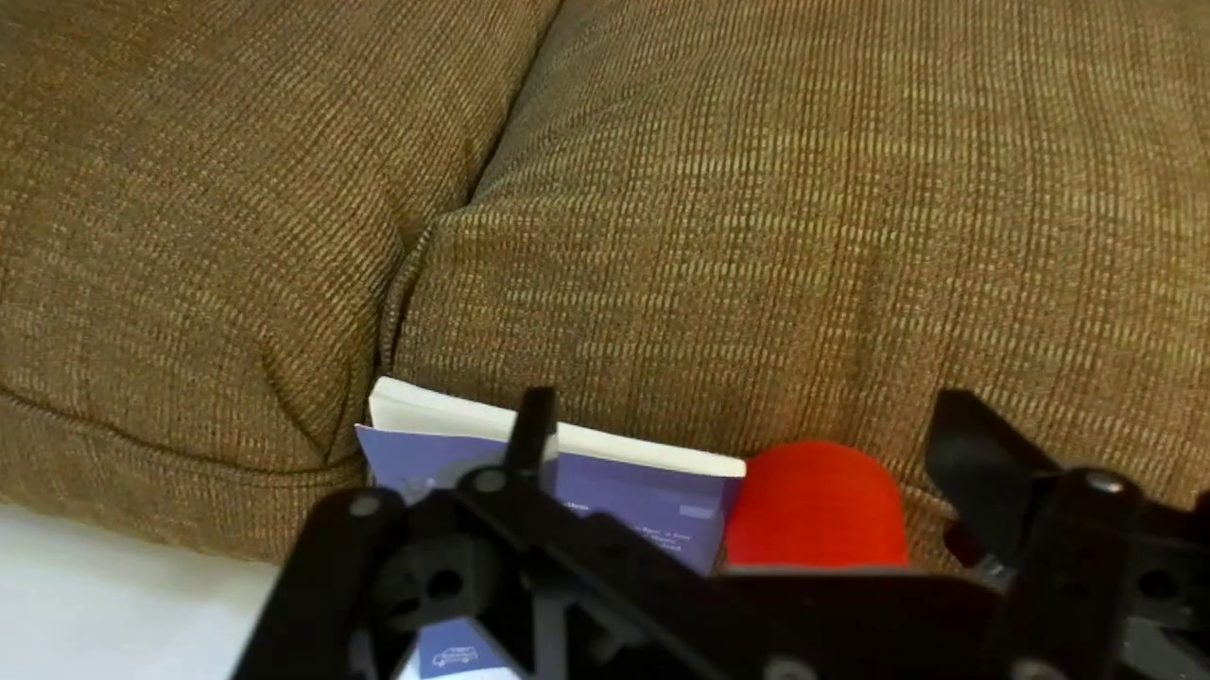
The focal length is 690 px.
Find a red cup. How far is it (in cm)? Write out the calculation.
Position in the image: (815, 505)
Opposite edges: (735, 505), (903, 505)
Span in the image = 903 - 735 = 168 px
True span ≈ 6.7 cm
Depth = focal length × true span / span in the image = 690 × 6.7 / 168 = 27.5 cm
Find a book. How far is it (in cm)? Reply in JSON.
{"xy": [653, 490], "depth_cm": 28.3}
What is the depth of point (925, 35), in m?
0.34
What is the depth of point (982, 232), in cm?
28.6
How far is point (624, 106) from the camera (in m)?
0.34
